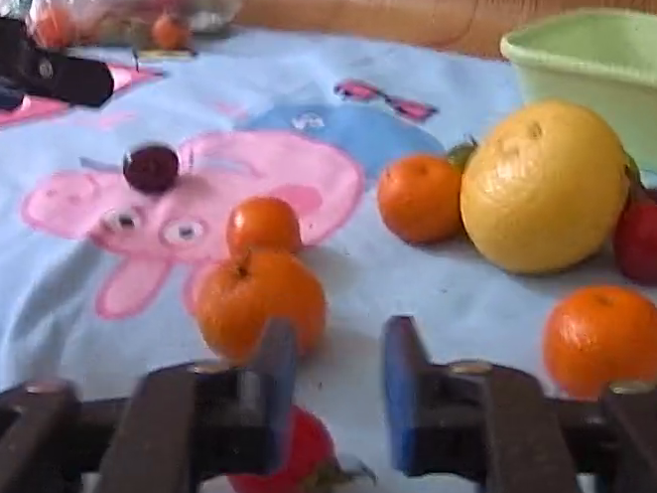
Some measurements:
How wide is the small yellow fruit, for grasping purposes?
A. 4.1 cm
B. 5.9 cm
Answer:
B.
Need depth of the small yellow fruit from the camera.
A. 44.7 cm
B. 146.8 cm
C. 24.7 cm
D. 81.0 cm
Answer:
C.
